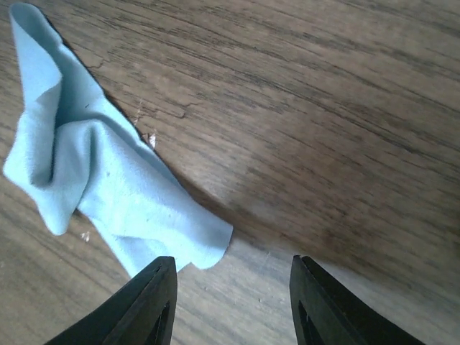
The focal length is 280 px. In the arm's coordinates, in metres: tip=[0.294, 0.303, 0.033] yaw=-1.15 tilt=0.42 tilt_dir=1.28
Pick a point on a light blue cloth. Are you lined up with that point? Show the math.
Light blue cloth: at (79, 156)
Where the gripper would land: (248, 250)
Offset right in the image: about -0.070 m
Offset up in the image: about 0.036 m
Image right, in the arm's axes = (cos(yaw), sin(yaw)) = (cos(-1.15), sin(-1.15)) = (0.408, -0.913)
Image up, in the arm's axes = (-sin(yaw), cos(yaw)) = (0.913, 0.408)
Move = offset right * image right + offset up * image up = -0.070 * (0.408, -0.913) + 0.036 * (0.913, 0.408) = (0.004, 0.079) m
Target = tip + move = (0.294, 0.303) + (0.004, 0.079) = (0.298, 0.382) m
Length of the move = sqrt(0.004^2 + 0.079^2) = 0.079 m
Lined up (within 0.02 m)? 0.079 >= 0.02, so no
